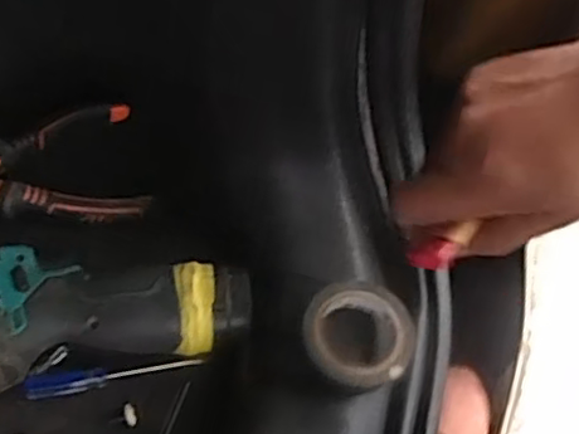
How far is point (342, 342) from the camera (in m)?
0.429
